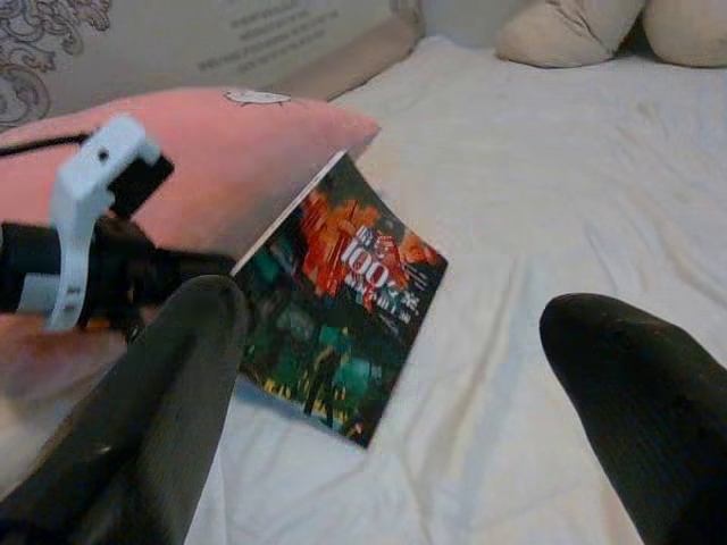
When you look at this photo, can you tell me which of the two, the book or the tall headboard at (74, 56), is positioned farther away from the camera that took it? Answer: tall headboard
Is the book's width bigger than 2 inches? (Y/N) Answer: Y
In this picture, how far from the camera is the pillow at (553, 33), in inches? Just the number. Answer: 35.7
